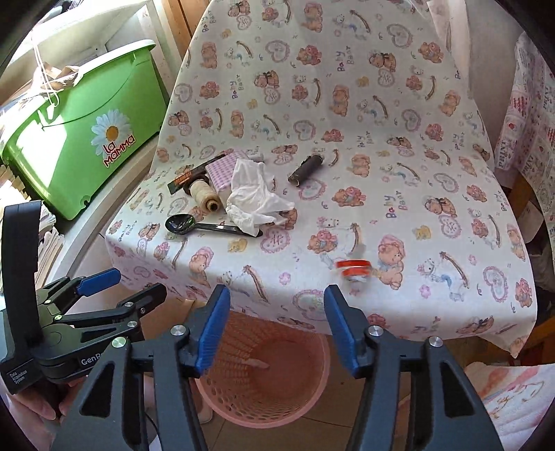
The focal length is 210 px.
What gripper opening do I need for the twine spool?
2.4 cm
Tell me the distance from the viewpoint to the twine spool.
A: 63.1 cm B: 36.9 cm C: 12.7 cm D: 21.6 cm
D
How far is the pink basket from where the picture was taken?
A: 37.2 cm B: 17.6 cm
A
